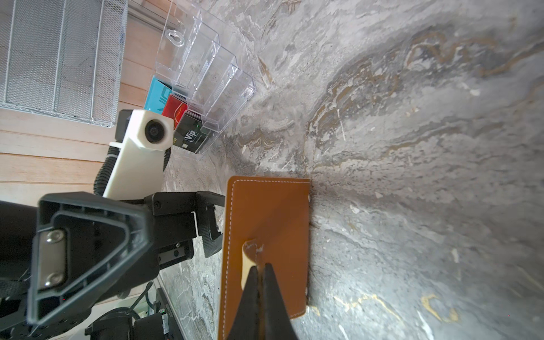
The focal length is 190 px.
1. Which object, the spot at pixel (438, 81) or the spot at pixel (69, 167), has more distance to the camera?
The spot at pixel (69, 167)
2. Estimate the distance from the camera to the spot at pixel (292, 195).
Approx. 15.4cm
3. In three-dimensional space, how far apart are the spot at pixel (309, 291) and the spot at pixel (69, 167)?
Approx. 70.8cm
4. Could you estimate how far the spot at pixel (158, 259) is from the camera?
Approx. 17.7cm
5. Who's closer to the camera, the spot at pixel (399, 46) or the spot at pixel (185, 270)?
The spot at pixel (399, 46)
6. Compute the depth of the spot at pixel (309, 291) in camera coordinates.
Approx. 16.4cm
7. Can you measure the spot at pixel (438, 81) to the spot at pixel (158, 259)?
Approx. 24.5cm
